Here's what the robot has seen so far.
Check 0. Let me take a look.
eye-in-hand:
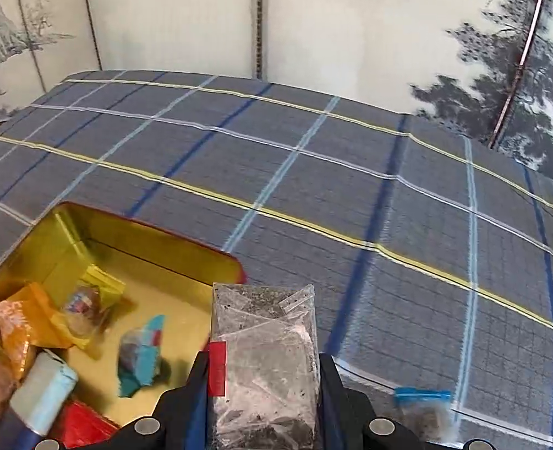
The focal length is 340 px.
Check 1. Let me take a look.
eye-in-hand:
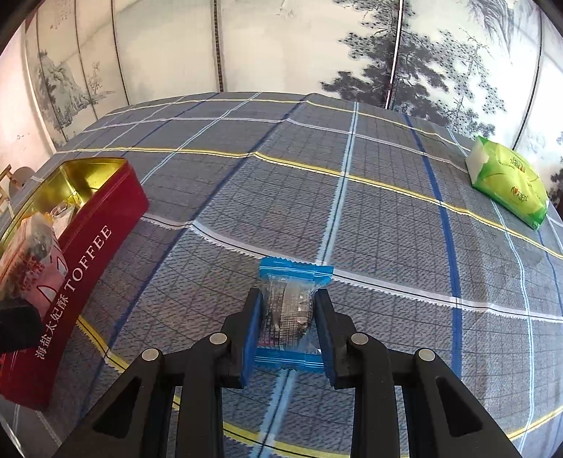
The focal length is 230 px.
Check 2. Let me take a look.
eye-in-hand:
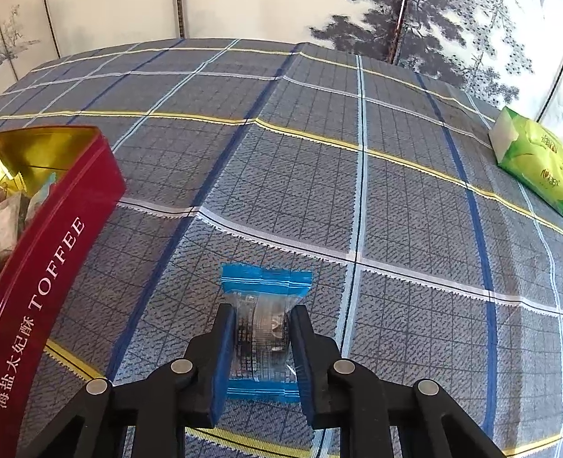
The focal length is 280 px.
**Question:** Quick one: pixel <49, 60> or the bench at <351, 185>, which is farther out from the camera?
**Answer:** Pixel <49, 60>

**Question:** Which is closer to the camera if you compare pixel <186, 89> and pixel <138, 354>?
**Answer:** Pixel <138, 354>

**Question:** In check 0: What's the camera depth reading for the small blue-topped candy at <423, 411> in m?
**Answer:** 0.182 metres

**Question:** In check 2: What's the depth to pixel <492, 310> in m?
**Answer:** 0.145 metres

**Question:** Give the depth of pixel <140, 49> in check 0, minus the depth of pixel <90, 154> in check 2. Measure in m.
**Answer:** 0.601 metres

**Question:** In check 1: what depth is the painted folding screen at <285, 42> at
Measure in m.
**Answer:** 0.448 metres

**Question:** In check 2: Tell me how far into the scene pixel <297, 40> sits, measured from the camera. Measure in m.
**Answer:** 0.521 metres

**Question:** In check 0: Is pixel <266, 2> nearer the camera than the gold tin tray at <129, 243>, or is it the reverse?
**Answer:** The gold tin tray at <129, 243>

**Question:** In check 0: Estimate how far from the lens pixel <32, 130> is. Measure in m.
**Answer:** 0.438 metres

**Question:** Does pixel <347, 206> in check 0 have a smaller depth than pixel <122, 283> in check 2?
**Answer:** No

